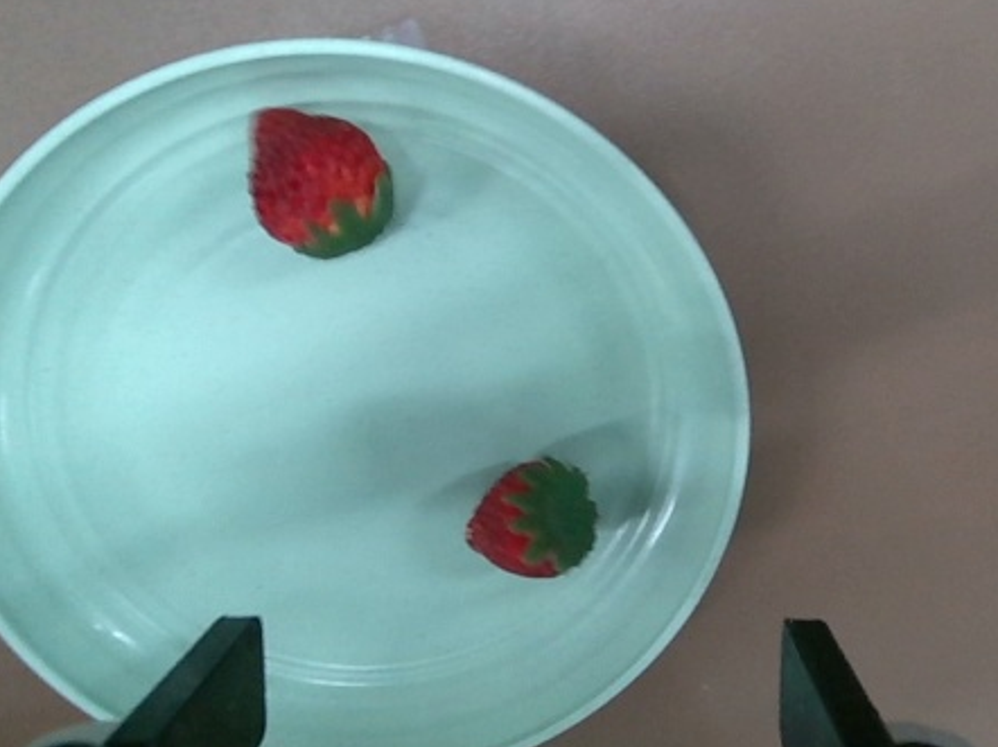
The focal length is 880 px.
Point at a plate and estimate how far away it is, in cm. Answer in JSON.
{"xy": [184, 423], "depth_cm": 22.8}
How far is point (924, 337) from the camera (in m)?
0.252
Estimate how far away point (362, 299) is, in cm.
22.6
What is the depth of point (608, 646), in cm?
24.7
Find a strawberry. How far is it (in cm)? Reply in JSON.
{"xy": [319, 179], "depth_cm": 19.6}
